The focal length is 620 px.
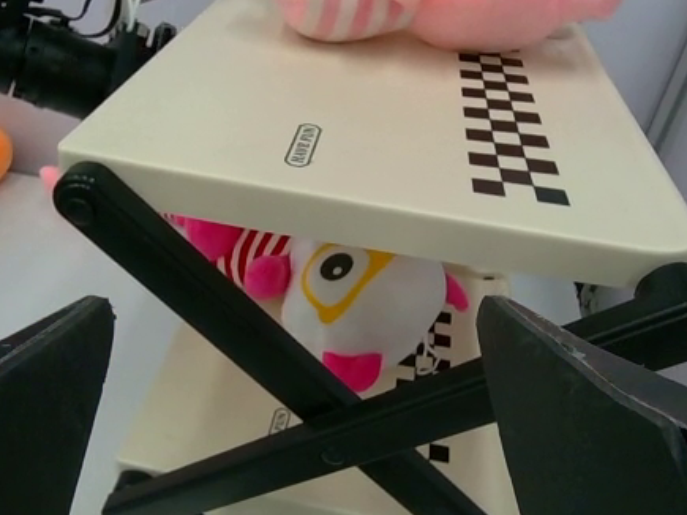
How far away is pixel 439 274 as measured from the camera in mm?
398

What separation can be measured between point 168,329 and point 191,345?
337mm

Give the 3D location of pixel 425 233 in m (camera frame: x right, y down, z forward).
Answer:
(0.029, -0.009, 0.225)

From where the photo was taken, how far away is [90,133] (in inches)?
9.17

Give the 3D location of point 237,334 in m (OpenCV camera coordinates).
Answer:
(-0.043, 0.031, 0.253)

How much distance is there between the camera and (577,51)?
0.37 m

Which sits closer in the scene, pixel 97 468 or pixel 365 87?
pixel 365 87

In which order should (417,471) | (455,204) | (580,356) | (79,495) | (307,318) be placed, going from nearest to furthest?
(580,356), (455,204), (417,471), (307,318), (79,495)

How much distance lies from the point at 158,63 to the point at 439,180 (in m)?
0.15

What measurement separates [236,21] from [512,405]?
30.0cm

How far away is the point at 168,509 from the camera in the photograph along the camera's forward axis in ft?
1.04

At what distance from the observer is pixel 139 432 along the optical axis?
0.36m

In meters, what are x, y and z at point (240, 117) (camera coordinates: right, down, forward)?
(-0.044, -0.060, 0.261)

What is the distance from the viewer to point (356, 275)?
0.38m

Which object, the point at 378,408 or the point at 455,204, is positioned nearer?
the point at 455,204

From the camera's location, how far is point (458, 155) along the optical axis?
10.28 inches

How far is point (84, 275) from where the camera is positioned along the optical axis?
31.50 inches

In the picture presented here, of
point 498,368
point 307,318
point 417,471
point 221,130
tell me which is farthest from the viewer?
point 307,318

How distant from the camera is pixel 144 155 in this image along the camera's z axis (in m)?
0.23

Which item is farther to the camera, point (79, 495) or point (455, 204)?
point (79, 495)

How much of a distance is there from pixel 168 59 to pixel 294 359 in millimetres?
162

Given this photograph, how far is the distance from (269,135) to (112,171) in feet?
0.21
